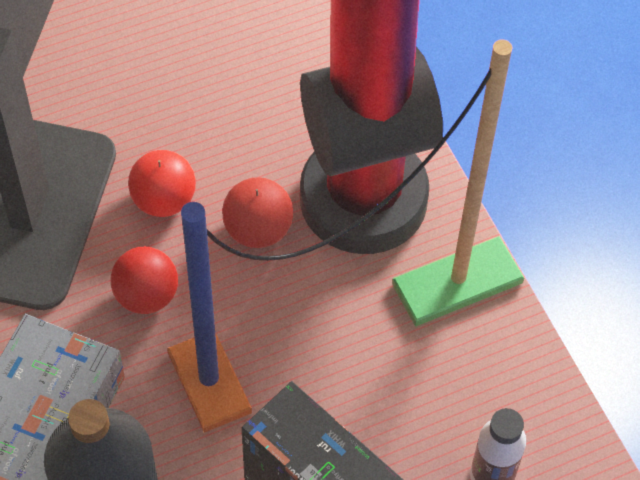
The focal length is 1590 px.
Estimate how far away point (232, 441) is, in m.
1.546
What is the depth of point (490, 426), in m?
1.432
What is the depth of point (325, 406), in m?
1.567
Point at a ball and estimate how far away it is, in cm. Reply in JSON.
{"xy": [144, 280], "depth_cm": 156.3}
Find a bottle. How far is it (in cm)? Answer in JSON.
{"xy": [499, 447], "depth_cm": 144.0}
